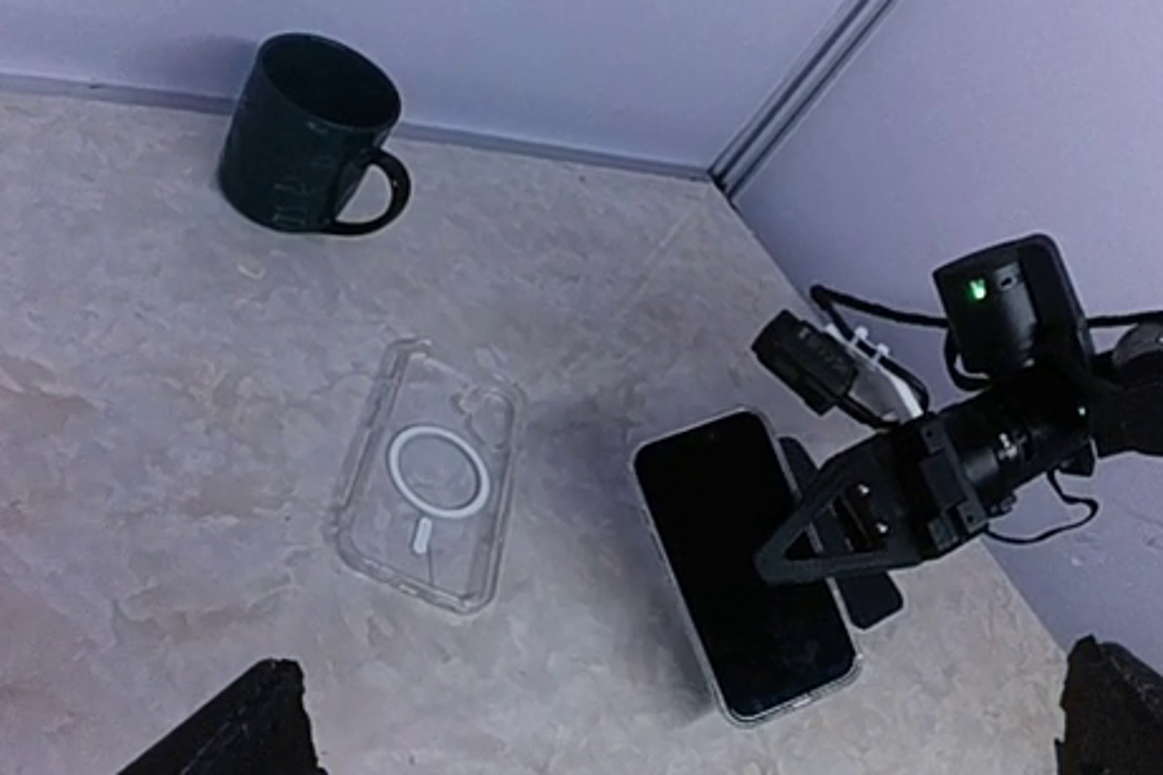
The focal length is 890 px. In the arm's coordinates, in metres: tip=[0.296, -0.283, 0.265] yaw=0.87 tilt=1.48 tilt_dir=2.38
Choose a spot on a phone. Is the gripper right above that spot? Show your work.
Phone: pixel (715, 483)
Where the gripper would land: below the picture
Gap right in the picture: about 0.138 m
Gap up in the picture: about 0.249 m
Picture right, in the arm's axes = (cos(yaw), sin(yaw)) = (cos(0.87), sin(0.87)) = (0.645, 0.764)
Picture up, in the arm's axes = (-sin(yaw), cos(yaw)) = (-0.764, 0.645)
Move = gap right * picture right + gap up * picture up = 0.138 * (0.645, 0.764) + 0.249 * (-0.764, 0.645) = (-0.101, 0.266) m
Goal = tip + move = (0.296, -0.283) + (-0.101, 0.266) = (0.195, -0.017) m
Length of the move = sqrt((-0.101)^2 + 0.266^2) = 0.285 m
Lined up (within 0.02 m)? 0.285 >= 0.02, so no
